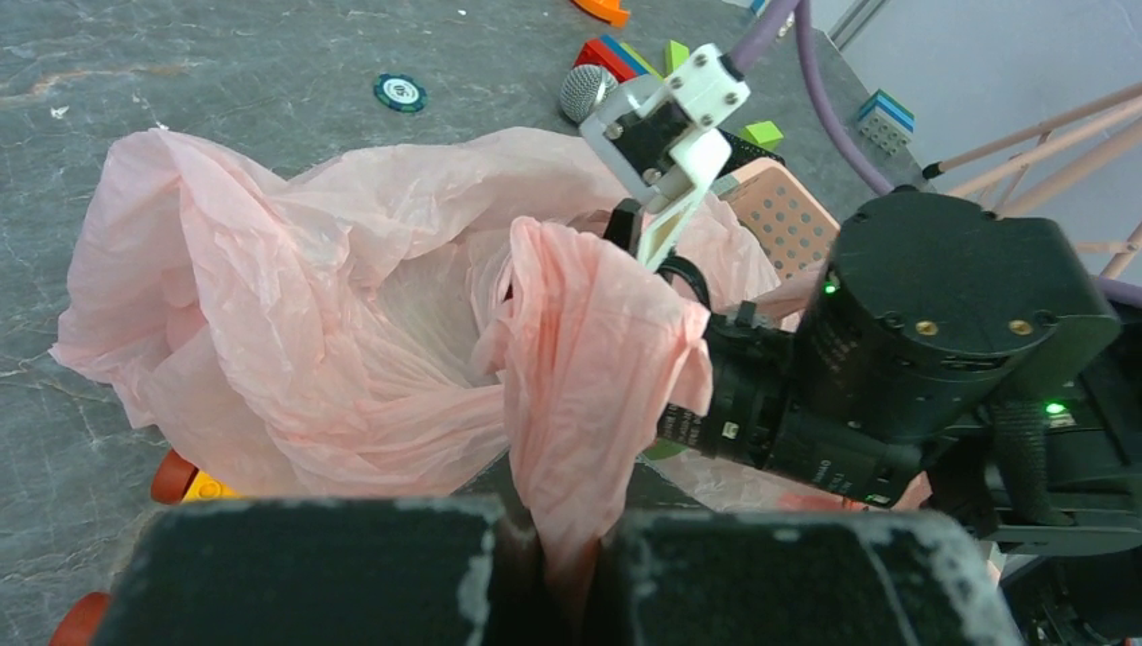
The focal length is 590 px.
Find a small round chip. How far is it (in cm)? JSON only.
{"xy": [401, 94], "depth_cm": 44.5}
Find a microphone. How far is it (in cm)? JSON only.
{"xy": [589, 84], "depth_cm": 48.6}
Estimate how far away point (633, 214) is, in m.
0.205
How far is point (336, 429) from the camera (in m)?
0.171
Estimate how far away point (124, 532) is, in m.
0.248
